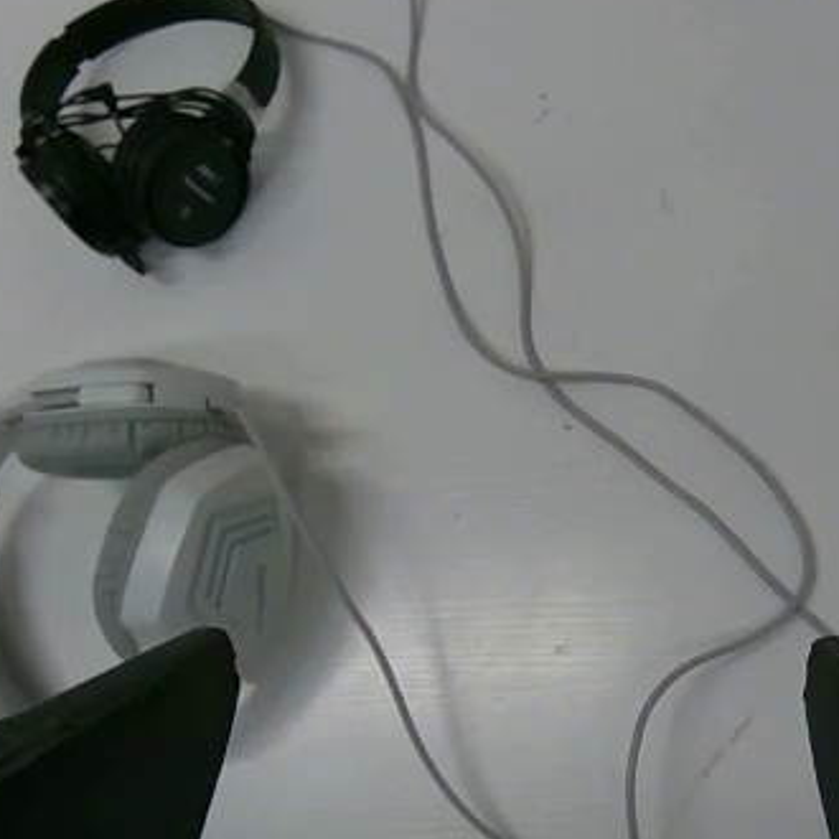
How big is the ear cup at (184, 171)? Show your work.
True size ~ 6.8 cm
Edges: (184, 110), (184, 245)
Size in pixels = 245 - 110 = 135 px
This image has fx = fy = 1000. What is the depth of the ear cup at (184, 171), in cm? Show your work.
Distance = focal length * true size / size in pixels = 1000 * 6.8 / 135 = 50.4 cm
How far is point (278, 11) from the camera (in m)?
0.575
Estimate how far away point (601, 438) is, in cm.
48.5
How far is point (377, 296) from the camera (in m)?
0.528
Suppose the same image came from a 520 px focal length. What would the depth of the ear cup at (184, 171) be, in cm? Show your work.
Distance = focal length * true size / size in pixels = 520 * 6.8 / 135 = 26.2 cm
